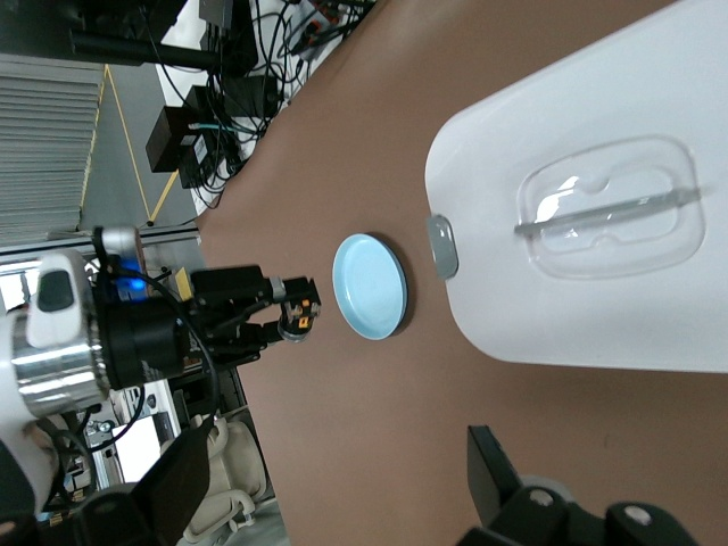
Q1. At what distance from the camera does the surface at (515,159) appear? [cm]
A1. 37.2

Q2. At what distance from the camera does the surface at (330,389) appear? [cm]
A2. 94.6

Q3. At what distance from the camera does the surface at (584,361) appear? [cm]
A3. 35.9

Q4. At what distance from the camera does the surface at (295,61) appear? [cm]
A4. 84.7

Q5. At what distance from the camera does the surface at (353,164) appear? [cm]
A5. 76.3

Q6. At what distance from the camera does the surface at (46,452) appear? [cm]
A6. 34.5

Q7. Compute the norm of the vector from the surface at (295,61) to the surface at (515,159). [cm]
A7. 62.8

